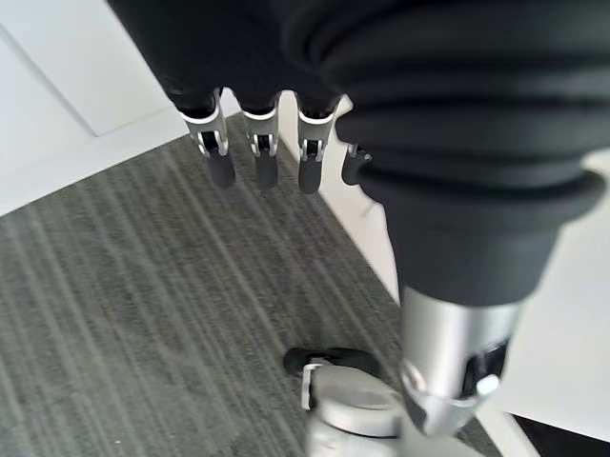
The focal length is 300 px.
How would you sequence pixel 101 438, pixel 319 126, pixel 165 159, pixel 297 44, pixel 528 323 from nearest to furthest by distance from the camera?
pixel 297 44 → pixel 319 126 → pixel 528 323 → pixel 101 438 → pixel 165 159

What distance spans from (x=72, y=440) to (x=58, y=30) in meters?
0.665

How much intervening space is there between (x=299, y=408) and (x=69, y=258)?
55.6 centimetres

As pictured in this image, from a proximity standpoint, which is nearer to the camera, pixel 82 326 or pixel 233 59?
pixel 233 59

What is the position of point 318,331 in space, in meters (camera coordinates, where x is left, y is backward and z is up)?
(-0.018, -0.628, -0.181)

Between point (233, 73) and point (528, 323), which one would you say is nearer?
point (233, 73)

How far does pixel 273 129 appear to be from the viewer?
155 millimetres

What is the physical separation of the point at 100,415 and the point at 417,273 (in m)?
0.688

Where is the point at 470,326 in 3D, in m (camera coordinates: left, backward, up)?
(-0.036, -0.066, -0.018)

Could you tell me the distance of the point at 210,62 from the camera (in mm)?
74

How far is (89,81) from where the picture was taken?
0.511 meters

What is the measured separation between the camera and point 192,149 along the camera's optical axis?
715 mm

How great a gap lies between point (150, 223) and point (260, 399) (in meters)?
0.436

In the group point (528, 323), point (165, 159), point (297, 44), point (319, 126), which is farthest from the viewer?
point (165, 159)

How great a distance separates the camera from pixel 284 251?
0.669 metres

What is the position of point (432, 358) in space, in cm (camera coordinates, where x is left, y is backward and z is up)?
(-3.0, -7.3, -2.8)

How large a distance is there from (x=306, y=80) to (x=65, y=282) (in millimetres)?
722

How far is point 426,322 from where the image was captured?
7.1 cm

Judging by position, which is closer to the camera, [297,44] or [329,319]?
[297,44]

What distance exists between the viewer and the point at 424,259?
0.204 ft

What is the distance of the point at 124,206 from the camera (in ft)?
2.147

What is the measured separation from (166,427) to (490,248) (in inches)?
26.00

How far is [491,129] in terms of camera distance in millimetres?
46
